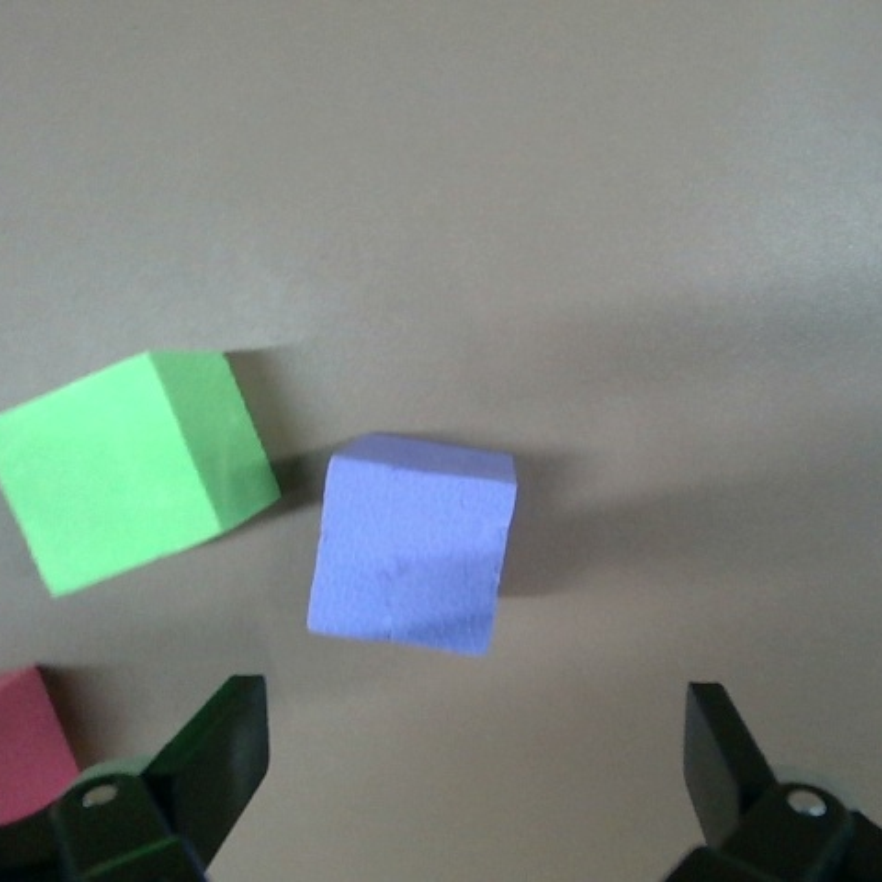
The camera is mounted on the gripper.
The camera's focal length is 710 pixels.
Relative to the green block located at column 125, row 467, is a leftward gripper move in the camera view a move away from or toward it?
Toward
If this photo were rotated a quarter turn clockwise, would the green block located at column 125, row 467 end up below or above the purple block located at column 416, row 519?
Above
